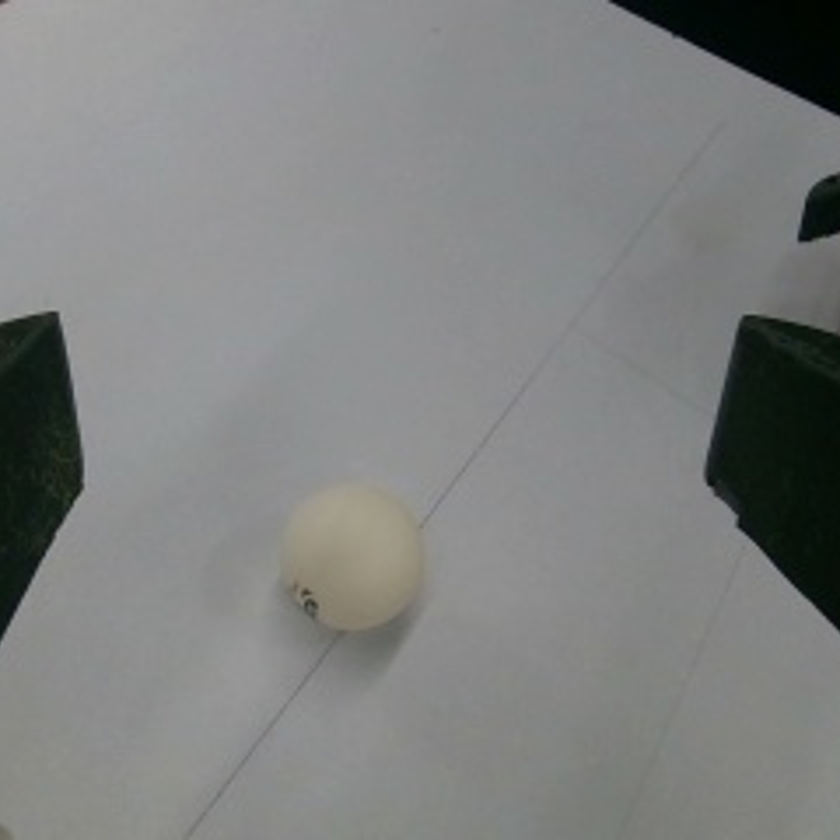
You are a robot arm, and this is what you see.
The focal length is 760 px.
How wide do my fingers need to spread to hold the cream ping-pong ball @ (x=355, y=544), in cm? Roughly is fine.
Something like 4 centimetres.
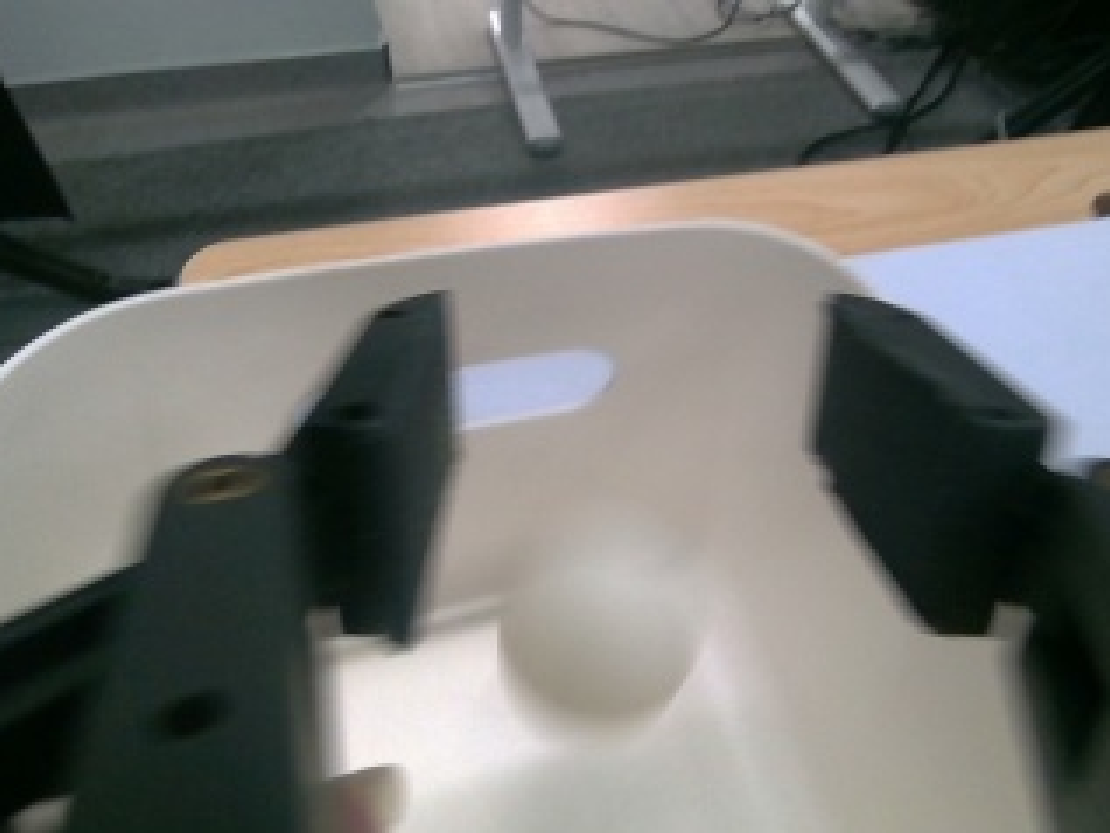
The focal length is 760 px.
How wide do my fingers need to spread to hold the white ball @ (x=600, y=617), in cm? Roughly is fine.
Something like 7 centimetres.
